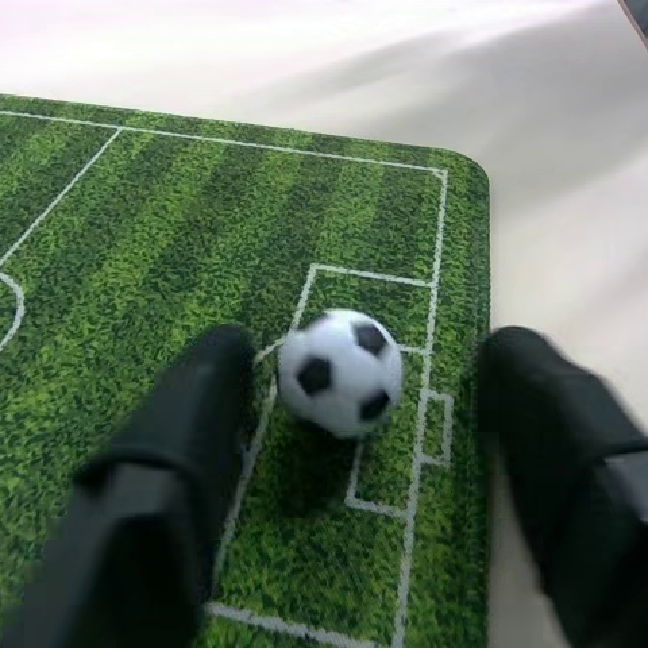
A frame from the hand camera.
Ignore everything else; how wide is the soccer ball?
About 0.023 metres

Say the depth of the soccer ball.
About 0.090 metres

